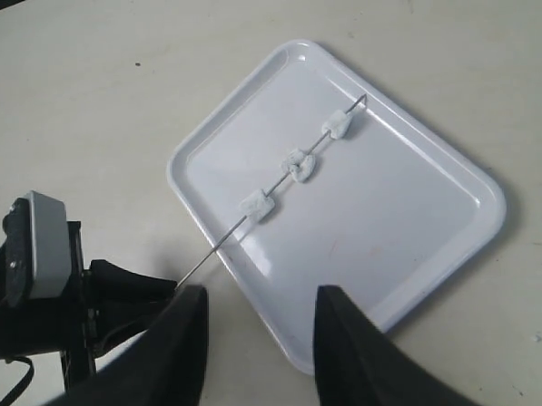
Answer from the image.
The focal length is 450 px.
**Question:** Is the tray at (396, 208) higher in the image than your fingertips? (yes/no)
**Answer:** Yes.

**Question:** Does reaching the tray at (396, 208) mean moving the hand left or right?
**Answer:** It's right for the tray at (396, 208).

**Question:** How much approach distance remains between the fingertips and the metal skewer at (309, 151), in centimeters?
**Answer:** 28.3 cm.

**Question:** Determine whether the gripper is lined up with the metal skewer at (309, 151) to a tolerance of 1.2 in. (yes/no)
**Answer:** no

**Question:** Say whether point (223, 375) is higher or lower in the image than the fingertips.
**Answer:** In the image, point (223, 375) appears lower than the fingertips.

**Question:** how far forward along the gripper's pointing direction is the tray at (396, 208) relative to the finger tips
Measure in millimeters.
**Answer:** Around 217 mm to go.

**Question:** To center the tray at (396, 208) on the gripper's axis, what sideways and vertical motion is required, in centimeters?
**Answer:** The in-plane displacement from the gripper axis to the tray at (396, 208) amounts to 10.4 cm to the right and 5.6 cm down.

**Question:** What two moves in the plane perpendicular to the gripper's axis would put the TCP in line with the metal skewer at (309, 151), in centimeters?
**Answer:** Move 4.3 cm to the right and 2.7 cm down.

